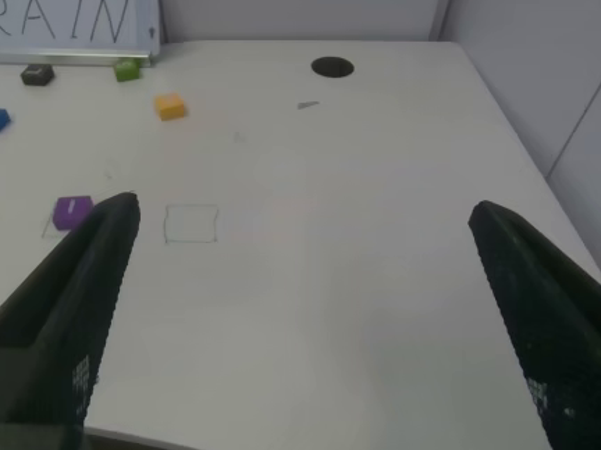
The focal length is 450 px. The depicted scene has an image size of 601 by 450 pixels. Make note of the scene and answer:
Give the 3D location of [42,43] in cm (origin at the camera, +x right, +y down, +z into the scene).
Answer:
(-35.7, -25.1, 60.0)

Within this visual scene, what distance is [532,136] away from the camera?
0.541 metres

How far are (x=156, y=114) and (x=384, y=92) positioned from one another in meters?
0.291

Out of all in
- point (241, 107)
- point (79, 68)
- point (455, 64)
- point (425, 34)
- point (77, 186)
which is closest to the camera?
point (77, 186)

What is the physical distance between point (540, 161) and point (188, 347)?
0.437 meters

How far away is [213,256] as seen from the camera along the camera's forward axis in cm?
39.5

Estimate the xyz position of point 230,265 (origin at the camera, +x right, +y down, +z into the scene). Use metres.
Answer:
(-0.061, 0.036, 0.388)

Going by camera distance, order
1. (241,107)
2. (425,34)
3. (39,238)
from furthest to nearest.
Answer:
(425,34)
(241,107)
(39,238)

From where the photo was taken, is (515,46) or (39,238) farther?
(515,46)

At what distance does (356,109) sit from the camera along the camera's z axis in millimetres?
565

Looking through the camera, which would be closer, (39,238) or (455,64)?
(39,238)

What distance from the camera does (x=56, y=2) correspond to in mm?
587

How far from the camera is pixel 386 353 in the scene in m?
0.340

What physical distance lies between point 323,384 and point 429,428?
75 millimetres

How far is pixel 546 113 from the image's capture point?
1.693 feet

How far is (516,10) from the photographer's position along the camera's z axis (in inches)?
21.89

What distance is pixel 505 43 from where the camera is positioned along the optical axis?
1.909 ft

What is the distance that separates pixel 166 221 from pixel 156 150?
0.366 feet

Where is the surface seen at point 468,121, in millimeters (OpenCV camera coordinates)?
(200, -124, 557)

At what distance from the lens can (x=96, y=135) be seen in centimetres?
50.3

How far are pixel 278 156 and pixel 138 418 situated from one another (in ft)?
0.983

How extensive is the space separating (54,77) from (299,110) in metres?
0.335
